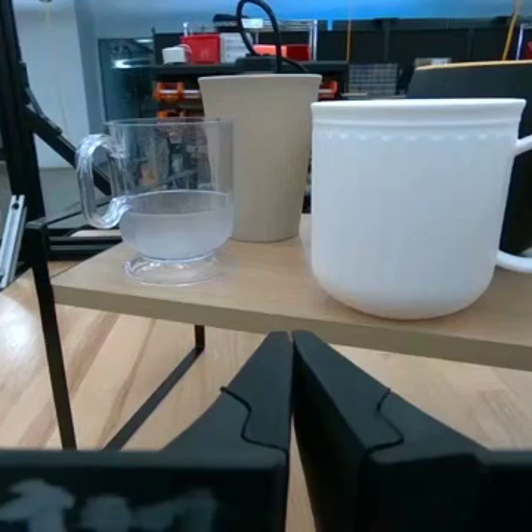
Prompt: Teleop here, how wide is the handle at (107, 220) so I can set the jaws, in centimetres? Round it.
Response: about 2 centimetres

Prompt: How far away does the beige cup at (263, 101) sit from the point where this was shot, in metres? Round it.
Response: about 0.29 metres

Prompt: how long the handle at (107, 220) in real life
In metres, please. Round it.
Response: about 0.04 metres

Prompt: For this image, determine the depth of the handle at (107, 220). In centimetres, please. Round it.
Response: about 24 centimetres

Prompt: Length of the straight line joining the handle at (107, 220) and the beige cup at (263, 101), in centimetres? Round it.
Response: about 12 centimetres

